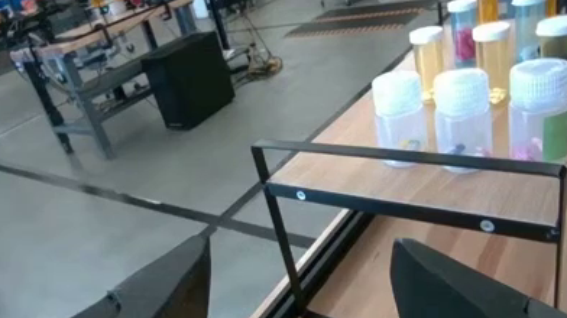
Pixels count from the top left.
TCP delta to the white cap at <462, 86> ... right 0.107 m / up 0.012 m / forward 0.188 m
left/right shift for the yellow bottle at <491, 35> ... right 0.156 m
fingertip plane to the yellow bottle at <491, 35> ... 0.269 m
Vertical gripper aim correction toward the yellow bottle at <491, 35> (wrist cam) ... up
